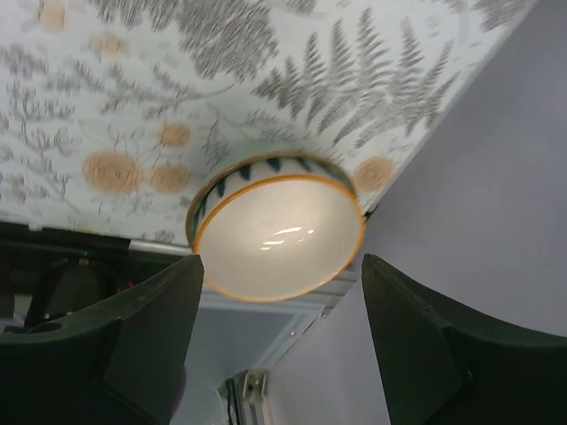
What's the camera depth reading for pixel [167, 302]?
Around 10.5 cm.
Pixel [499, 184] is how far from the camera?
Around 28.0 cm.
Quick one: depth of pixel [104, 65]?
Around 21.1 cm.
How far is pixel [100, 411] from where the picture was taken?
Around 7.0 cm.
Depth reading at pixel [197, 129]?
Around 25.3 cm.
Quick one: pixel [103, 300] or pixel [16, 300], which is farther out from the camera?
Pixel [16, 300].
